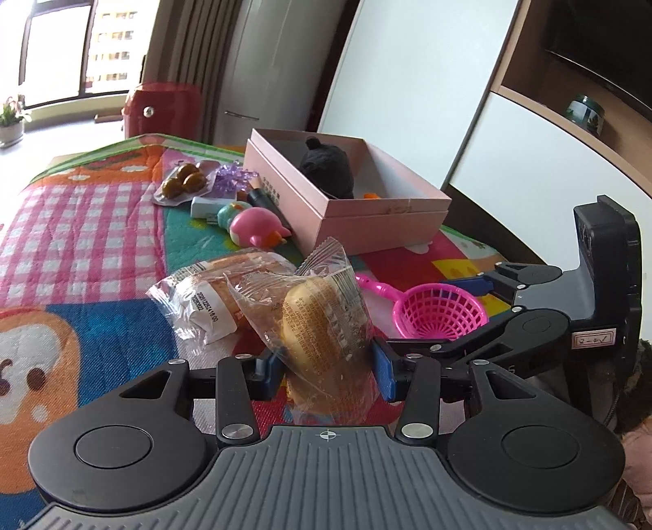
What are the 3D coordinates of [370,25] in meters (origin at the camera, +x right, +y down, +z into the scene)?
(0.105, -0.599, 0.577)

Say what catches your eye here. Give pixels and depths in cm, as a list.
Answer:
- wrapped bread roll [322,325]: 12.0 cm
- pink toy [257,228]: 26.6 cm
- black plush toy [328,171]: 35.1 cm
- pink box [366,220]: 29.5 cm

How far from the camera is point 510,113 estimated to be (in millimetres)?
394

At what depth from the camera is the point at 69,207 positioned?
0.796 ft

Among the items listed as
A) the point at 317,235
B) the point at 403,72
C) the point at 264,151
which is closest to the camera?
the point at 317,235

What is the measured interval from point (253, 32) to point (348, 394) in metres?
1.05

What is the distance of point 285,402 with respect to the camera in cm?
18.0

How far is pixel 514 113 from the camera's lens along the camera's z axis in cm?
38.9

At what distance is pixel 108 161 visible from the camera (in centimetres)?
33.7

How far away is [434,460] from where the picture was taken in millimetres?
51

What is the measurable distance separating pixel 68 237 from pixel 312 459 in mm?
303

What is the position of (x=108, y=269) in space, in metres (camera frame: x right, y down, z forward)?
(-0.185, 0.001, 0.211)

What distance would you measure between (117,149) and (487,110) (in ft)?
2.02

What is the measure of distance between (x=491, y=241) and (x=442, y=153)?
0.19 meters

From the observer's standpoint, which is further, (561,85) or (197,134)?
(197,134)

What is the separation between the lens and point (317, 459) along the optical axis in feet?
0.17

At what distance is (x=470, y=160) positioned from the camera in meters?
0.48

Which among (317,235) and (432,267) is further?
(432,267)
